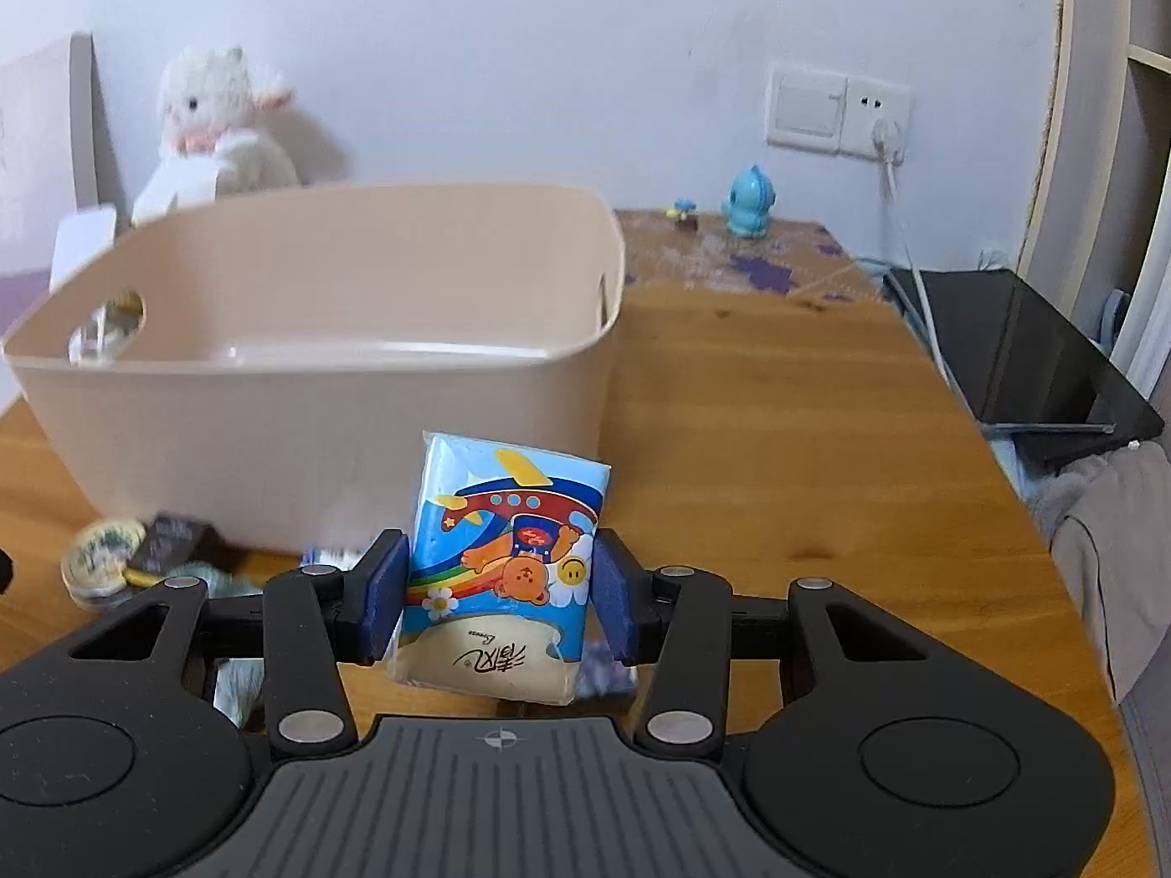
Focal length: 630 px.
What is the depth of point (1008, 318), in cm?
51.3
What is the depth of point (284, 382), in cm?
20.0
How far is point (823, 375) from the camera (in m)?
0.387
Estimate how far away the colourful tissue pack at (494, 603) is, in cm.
14.1
